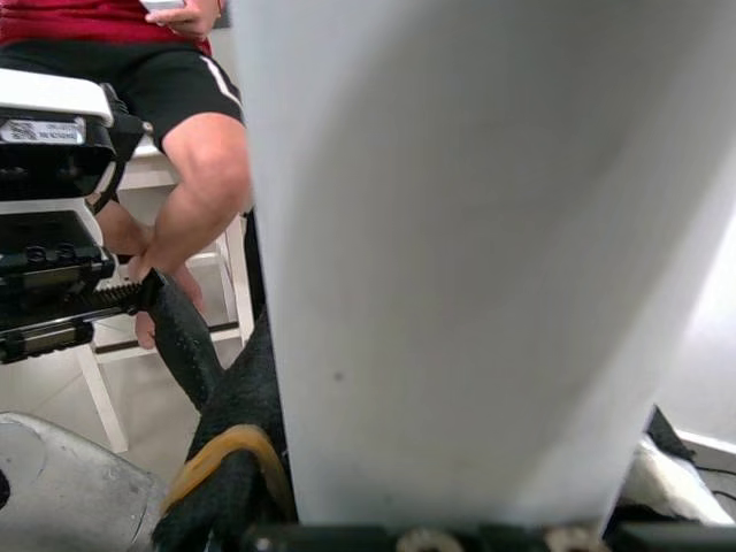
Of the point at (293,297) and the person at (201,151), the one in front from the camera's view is the point at (293,297).
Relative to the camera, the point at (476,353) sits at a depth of 6 centimetres.
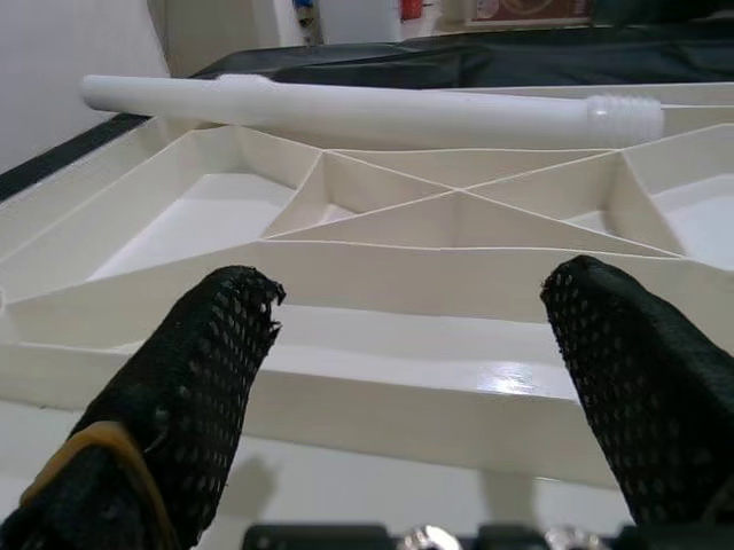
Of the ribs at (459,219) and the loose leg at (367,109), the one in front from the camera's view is the ribs.
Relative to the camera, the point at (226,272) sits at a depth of 9 centimetres.
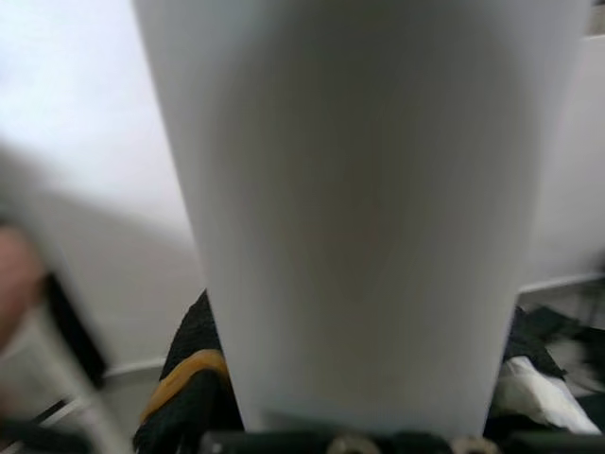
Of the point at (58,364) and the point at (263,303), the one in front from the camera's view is the point at (263,303).
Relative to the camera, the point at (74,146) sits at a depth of 82 centimetres.
